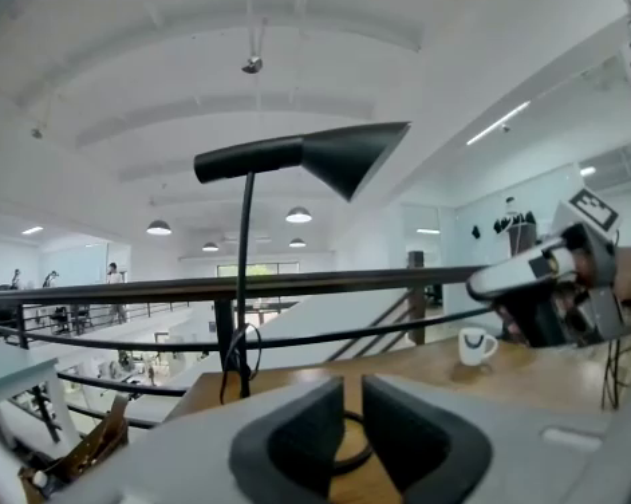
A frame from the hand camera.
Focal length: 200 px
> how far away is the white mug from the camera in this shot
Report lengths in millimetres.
Around 417 millimetres
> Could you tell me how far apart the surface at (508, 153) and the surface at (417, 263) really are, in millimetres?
Around 2677 millimetres
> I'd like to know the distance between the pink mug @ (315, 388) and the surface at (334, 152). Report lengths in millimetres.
Pink mug not found
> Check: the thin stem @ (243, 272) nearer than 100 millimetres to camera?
No
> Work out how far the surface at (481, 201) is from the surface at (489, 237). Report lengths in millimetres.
Around 749 millimetres
